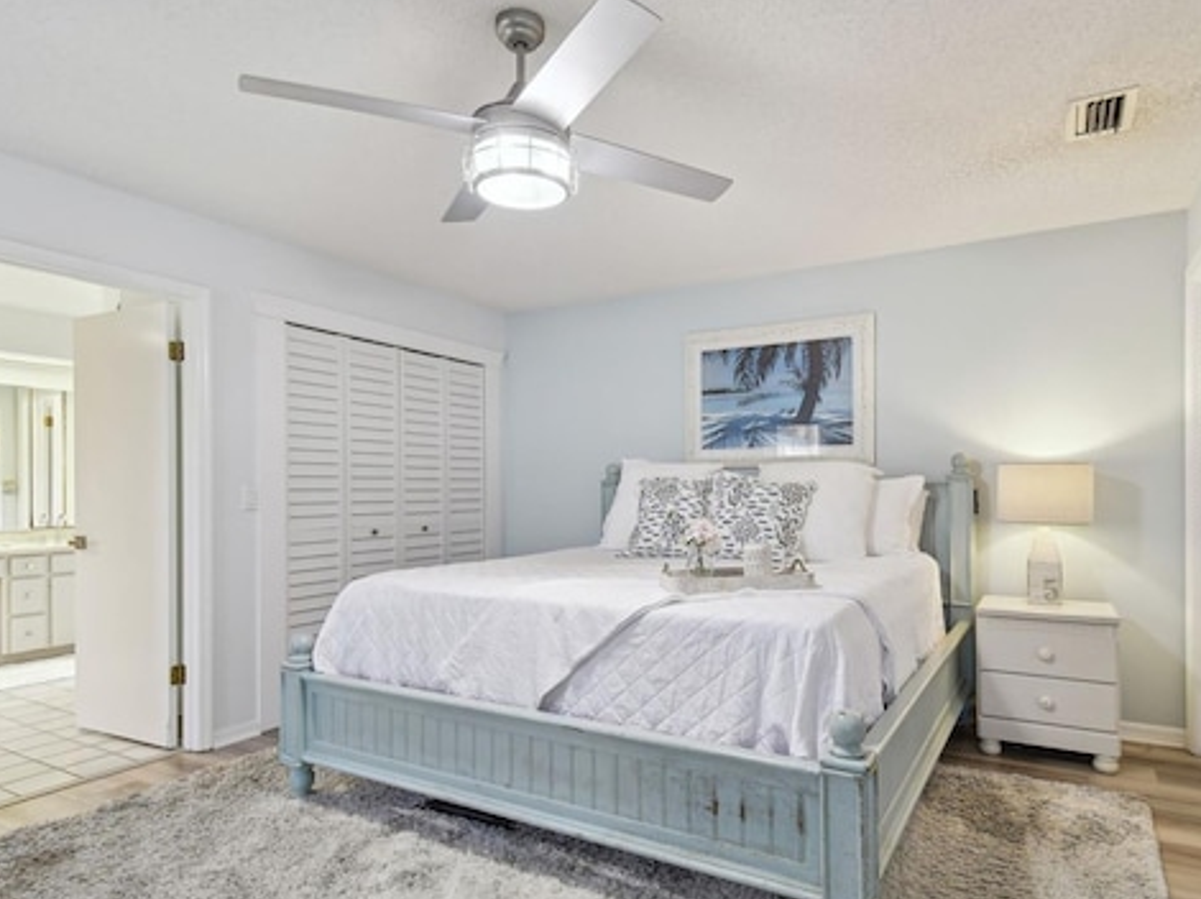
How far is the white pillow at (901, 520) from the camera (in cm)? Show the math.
Edges: (903, 476), (891, 554)
Physical span ≈ 36.3 cm
Span in the image = √((903 - 891)² + (554 - 476)²) = 79 px
Focal length ≈ 760 px
Depth = focal length × physical span / span in the image = 760 × 36.3 / 79 = 349.2 cm
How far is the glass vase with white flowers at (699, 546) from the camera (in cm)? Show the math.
Edges: (700, 517), (700, 575)
Physical span ≈ 19.8 cm
Span in the image = 575 - 517 = 58 px
Depth = focal length × physical span / span in the image = 760 × 19.8 / 58 = 259.4 cm
